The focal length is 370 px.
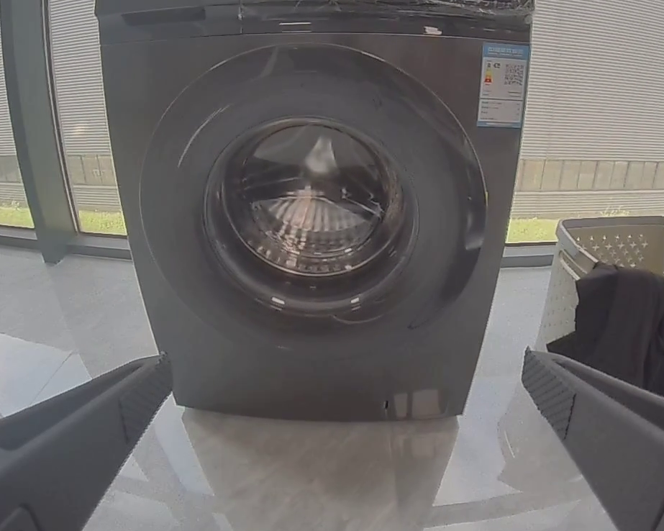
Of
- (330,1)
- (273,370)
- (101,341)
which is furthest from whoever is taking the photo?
(101,341)

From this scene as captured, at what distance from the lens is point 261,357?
0.67 m

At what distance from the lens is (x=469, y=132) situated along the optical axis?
1.481ft

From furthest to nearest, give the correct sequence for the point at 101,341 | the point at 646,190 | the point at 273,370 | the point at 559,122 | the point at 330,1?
the point at 646,190
the point at 559,122
the point at 101,341
the point at 273,370
the point at 330,1

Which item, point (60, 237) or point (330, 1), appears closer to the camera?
point (330, 1)

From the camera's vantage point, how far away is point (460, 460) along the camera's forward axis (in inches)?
27.14

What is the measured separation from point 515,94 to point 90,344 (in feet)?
3.67

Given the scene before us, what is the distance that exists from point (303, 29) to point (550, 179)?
1115 mm

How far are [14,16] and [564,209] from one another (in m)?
2.01

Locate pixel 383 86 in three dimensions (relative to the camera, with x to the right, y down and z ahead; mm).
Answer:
(65, -219, 424)

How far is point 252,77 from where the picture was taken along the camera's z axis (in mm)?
421

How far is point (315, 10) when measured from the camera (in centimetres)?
37.0

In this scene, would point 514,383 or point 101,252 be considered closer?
point 514,383

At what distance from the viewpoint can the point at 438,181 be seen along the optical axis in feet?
1.62

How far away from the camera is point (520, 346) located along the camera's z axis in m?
0.94

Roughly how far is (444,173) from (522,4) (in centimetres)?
24.5

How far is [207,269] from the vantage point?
58.1 cm

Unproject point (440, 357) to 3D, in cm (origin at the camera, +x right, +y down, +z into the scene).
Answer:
(19.0, 16.9, 66.1)

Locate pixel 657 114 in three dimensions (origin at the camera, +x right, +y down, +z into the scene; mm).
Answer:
(1202, -480, 1012)

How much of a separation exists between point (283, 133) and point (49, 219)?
47.21 inches

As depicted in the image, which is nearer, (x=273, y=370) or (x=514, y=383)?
(x=273, y=370)

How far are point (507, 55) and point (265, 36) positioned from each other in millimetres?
311

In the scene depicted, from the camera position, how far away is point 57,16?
902mm
